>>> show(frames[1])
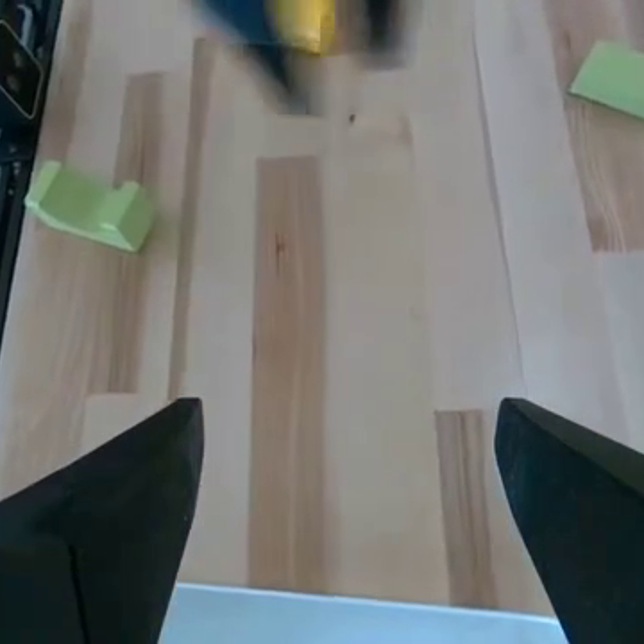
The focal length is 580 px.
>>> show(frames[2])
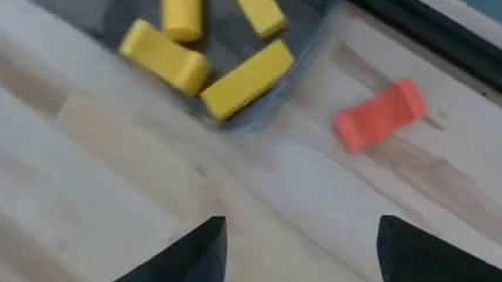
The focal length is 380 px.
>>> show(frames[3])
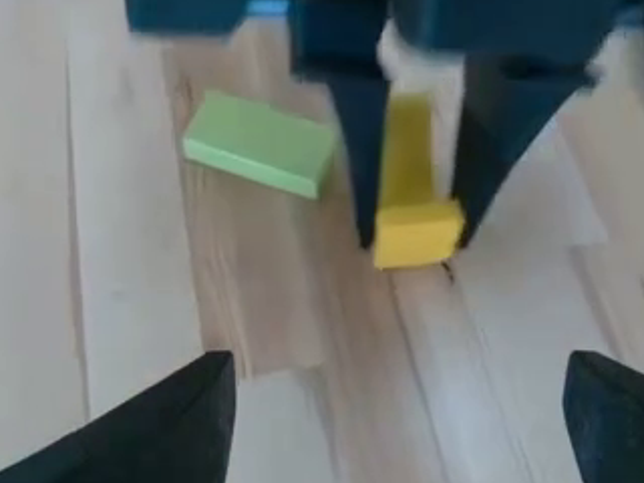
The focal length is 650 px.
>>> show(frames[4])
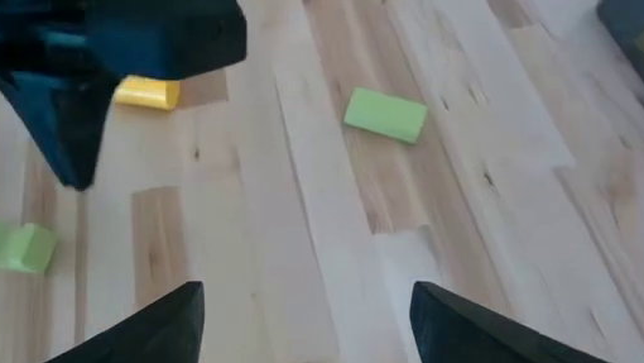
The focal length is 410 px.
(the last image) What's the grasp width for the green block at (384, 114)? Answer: 34 millimetres
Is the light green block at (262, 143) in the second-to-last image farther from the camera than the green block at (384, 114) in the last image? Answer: no
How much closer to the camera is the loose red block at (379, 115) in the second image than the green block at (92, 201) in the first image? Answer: 54 millimetres
